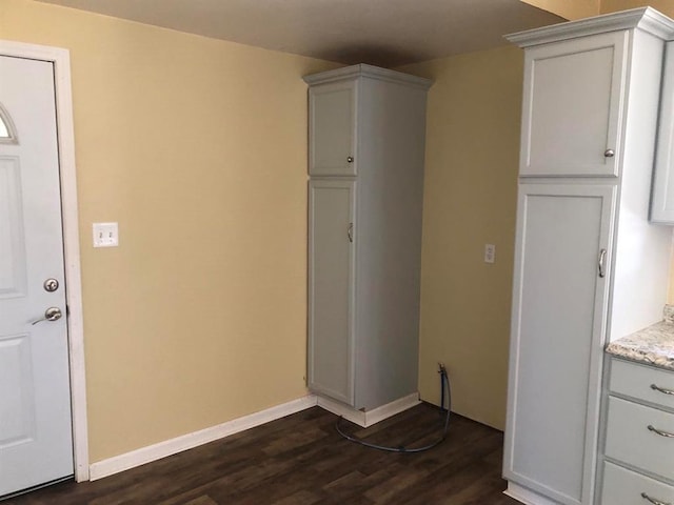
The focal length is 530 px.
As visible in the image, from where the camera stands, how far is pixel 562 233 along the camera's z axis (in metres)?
2.24

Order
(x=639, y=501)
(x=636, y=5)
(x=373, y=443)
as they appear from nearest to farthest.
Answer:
1. (x=639, y=501)
2. (x=636, y=5)
3. (x=373, y=443)

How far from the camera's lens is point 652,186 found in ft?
7.38

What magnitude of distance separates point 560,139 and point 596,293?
65 centimetres

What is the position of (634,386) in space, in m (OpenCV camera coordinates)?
(1.17, 0.53, 2.09)

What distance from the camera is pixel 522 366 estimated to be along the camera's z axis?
2.42 metres

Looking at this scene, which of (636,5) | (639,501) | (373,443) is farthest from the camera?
(373,443)

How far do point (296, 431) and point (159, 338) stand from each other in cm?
102

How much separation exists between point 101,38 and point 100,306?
4.24 ft

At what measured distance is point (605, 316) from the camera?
2.14m

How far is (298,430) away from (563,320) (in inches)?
68.9

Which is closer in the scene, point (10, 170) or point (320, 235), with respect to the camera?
point (10, 170)

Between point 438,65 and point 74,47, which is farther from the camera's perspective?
point 438,65

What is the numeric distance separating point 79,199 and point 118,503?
144 cm

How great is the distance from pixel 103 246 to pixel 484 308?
7.14ft

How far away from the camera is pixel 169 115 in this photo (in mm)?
2793

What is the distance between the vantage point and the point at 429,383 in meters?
3.61

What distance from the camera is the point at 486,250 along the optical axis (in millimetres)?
3211

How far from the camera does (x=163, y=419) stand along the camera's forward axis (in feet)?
9.59

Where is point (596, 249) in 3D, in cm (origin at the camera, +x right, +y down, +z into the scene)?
(104, -1, 214)

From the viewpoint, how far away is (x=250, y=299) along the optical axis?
10.6 ft

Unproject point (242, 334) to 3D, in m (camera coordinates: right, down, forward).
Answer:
(-0.57, 0.49, 3.22)

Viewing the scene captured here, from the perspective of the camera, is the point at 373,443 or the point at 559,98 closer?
the point at 559,98
